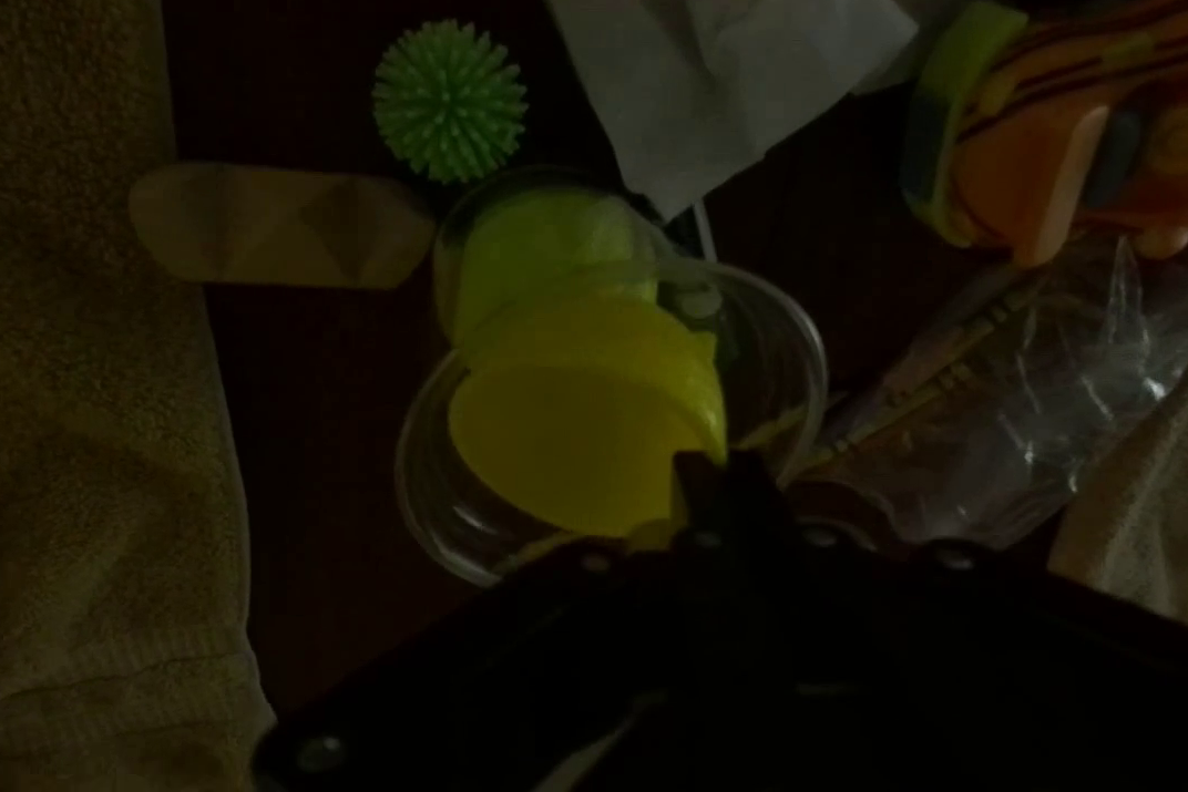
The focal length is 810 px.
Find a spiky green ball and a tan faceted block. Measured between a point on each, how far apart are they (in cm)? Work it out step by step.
Spiky green ball: at (449, 103), depth: about 21.0 cm
Tan faceted block: at (284, 225), depth: about 21.8 cm
Difference in the image plane: about 5.4 cm
Depth difference = 21.8 - 21.0 = 0.8 cm
Distance = sqrt(difference in the image plane^2 + depth difference^2) = sqrt(5.4^2 + 0.8^2) = 5.5 cm
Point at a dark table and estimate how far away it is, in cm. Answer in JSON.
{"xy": [328, 470], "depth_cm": 29.5}
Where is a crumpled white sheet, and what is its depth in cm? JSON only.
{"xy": [725, 90], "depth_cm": 21.5}
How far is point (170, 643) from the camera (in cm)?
32.6
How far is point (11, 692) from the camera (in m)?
0.317
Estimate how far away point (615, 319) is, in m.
0.169
